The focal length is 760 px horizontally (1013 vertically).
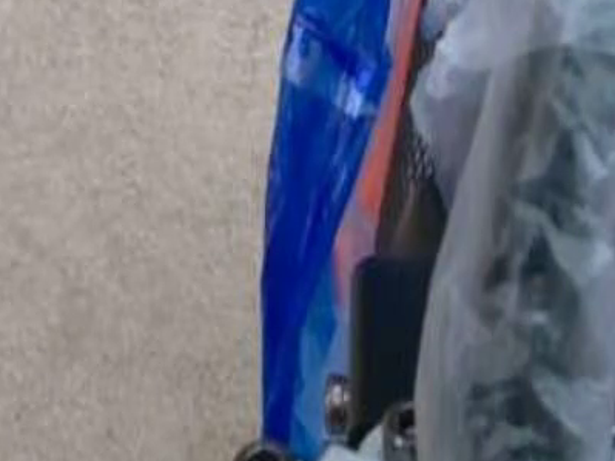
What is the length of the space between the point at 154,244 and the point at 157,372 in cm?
5.8

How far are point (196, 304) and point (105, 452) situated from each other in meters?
0.080

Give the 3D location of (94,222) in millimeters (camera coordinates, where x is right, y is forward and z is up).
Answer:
(-123, 456, 3)

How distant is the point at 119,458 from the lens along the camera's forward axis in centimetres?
42.5

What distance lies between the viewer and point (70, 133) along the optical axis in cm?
46.7

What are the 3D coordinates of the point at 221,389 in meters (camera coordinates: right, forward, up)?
(-0.049, 0.443, -0.069)

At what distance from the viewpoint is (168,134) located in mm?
477

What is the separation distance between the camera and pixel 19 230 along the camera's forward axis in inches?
17.59

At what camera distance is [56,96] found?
47.1 cm

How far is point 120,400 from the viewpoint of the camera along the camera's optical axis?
1.420ft

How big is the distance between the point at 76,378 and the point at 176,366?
0.054m

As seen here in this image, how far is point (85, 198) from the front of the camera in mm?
459

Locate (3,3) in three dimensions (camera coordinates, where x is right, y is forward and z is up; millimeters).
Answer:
(-184, 479, 104)

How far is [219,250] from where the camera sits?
0.464m

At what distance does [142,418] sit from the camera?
0.432 m
